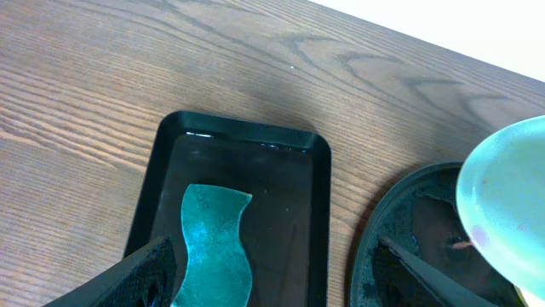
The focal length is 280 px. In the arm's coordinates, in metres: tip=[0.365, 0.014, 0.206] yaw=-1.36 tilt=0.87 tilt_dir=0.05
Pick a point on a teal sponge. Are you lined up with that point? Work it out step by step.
Teal sponge: pixel (218, 243)
Going straight down, the gripper lands at: (236, 262)
Offset right in the picture ~ -0.018 m
Offset up in the picture ~ 0.016 m
Picture right, in the arm's axes = (cos(yaw), sin(yaw)) = (cos(-1.36), sin(-1.36)) = (0.209, -0.978)
Picture up, in the arm's axes = (-sin(yaw), cos(yaw)) = (0.978, 0.209)
Move = offset right * picture right + offset up * picture up = -0.018 * (0.209, -0.978) + 0.016 * (0.978, 0.209) = (0.012, 0.021) m
New position = tip + move = (0.365, 0.014) + (0.012, 0.021) = (0.377, 0.035) m
Distance to move = sqrt(0.012**2 + 0.021**2) = 0.024 m
Lined up (within 0.02 m)? 0.024 >= 0.02, so no
